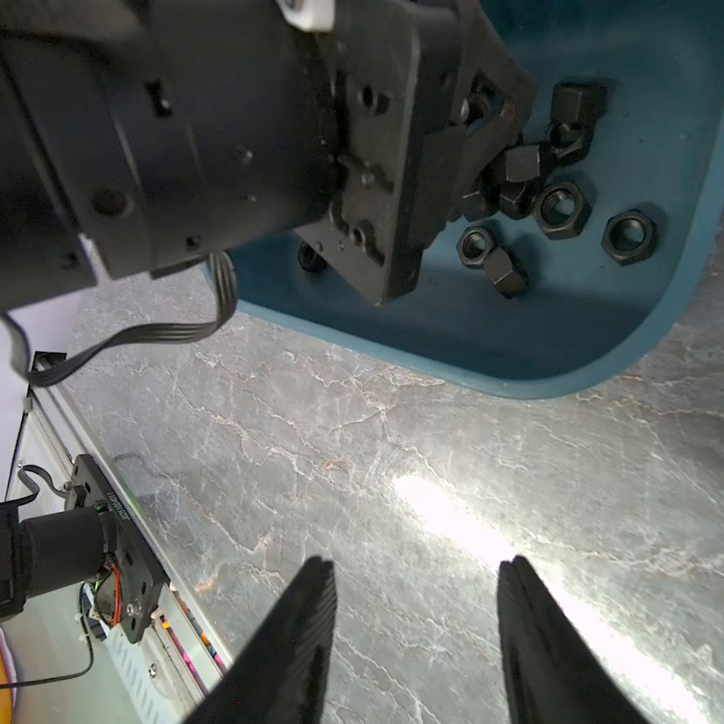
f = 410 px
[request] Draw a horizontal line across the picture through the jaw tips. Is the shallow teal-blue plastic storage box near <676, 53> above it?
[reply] Yes.
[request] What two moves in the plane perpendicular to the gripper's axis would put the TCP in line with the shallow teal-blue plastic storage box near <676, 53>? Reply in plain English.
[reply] The gripper should go 101 millimetres to the right and 115 millimetres up.
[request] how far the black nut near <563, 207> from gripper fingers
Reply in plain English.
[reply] Around 157 millimetres, I'd say.
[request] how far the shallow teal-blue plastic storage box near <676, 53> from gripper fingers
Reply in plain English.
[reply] Around 198 millimetres, I'd say.
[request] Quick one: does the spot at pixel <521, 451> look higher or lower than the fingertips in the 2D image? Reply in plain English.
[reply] In the 2D image, the spot at pixel <521, 451> appears higher than the fingertips.
